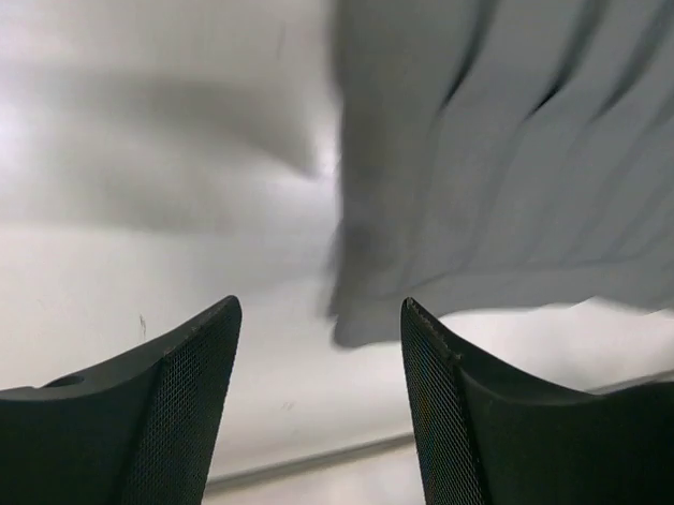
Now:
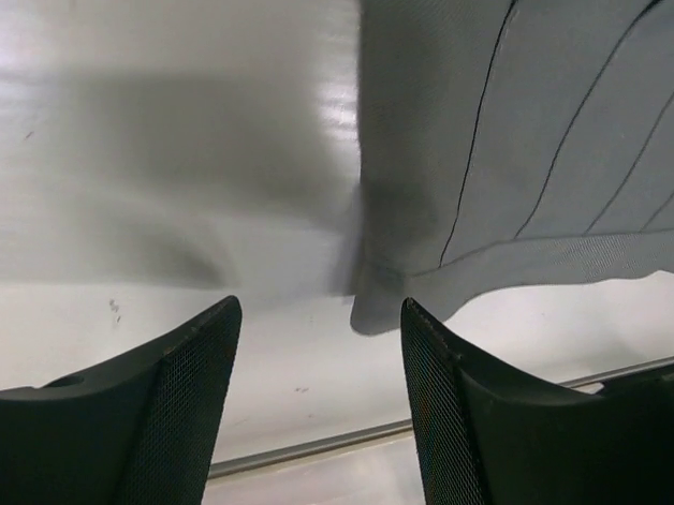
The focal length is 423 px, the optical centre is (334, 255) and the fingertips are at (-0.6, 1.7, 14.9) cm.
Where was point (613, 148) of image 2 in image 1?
[528, 199]
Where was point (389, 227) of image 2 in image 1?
[360, 256]
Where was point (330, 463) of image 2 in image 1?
[311, 481]
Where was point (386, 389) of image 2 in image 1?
[360, 408]
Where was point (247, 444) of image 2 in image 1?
[236, 461]
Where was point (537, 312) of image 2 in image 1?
[490, 334]
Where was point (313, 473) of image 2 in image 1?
[297, 491]
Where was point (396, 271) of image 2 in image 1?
[368, 292]
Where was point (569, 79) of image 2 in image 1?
[490, 152]
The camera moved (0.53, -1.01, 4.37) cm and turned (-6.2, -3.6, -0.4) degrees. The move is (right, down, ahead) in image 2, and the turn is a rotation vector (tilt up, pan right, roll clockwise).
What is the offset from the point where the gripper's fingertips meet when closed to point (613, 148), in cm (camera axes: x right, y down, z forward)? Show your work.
Match in image 1: (528, 199)
Lens distortion: small
With the camera's turn undone = (528, 199) rotated by (6.2, 3.6, 0.4) degrees = (566, 150)
Parallax in x = 566 - 613 = -47 px
Pixels from centre = 566 - 334 = 232 px
Depth = (focal length · move right - pixels from centre · move ahead) / parallax = (423 · 0.53 - 232 · 4.37) / (-47) = (224.19 - 1013.84) / (-47) = -789.65 / (-47) = 16.8 cm
Right of the camera ≈ 11.3 cm
Down from the camera ≈ -4.3 cm
Offset = (right, down, depth) - fingertips = (11.3, -4.3, 16.8) - (-0.6, 1.7, 14.9) = (11.9, -6.0, 1.9) cm
Between the fingers? no
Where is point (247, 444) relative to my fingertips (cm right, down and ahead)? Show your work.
Match in image 1: (236, 461)
Lens distortion: small
With the camera's turn undone = (236, 461) rotated by (6.2, 3.6, 0.4) degrees = (266, 404)
Parallax in y = 404 - 444 = -40 px
Pixels from centre = 404 - 255 = 149 px
Depth = (focal length · move down - pixels from centre · move ahead) / parallax = (423 · (-1.01) - 149 · 4.37) / (-40) = (-427.23 - 651.13) / (-40) = -1078.36 / (-40) = 27.0 cm
Right of the camera = (x - centre x) · depth / focal length = (247 - 334) · 27.0 / 423 = -5.6 cm
Down from the camera = (y - centre y) · depth / focal length = (444 - 255) · 27.0 / 423 = 12.1 cm
Offset = (right, down, depth) - fingertips = (-5.6, 12.1, 27.0) - (-0.6, 1.7, 14.9) = (-5.0, 10.4, 12.1) cm
Between the fingers? no
